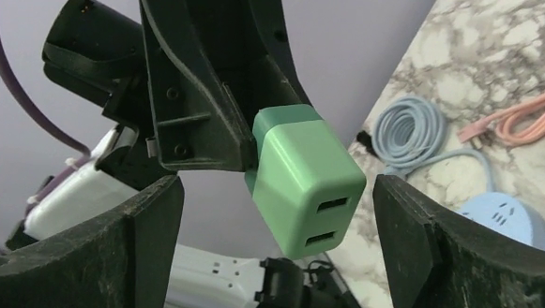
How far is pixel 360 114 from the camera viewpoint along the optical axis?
858 millimetres

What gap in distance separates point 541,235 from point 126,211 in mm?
418

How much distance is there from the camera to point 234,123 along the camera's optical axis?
16.1cm

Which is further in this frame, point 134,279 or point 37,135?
point 37,135

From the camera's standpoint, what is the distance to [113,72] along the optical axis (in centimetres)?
28.2

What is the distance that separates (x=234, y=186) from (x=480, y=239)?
774 mm

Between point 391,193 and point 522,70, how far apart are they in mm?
500

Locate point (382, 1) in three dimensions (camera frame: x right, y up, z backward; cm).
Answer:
(22.3, 31.1, -79.6)

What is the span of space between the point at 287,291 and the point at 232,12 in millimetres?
437

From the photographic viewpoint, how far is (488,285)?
6.4cm

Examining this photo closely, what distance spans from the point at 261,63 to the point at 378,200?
0.341ft

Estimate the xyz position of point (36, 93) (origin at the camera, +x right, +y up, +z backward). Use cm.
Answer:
(-39.9, 10.4, -70.7)

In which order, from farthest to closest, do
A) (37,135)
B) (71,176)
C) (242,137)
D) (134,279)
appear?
(37,135) → (71,176) → (242,137) → (134,279)

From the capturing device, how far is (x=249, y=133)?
0.157 metres

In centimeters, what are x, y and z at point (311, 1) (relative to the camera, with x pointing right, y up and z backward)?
(7.7, 29.5, -76.6)

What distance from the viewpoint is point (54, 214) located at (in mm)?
446

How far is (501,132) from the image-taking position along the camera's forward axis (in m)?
0.482

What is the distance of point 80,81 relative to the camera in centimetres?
29.4

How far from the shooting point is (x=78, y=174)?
1.342 feet

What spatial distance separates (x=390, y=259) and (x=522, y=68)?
505 millimetres

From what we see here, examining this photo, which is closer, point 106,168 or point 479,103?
point 106,168

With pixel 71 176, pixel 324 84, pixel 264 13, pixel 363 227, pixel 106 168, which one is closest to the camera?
pixel 264 13

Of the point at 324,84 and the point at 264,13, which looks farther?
the point at 324,84
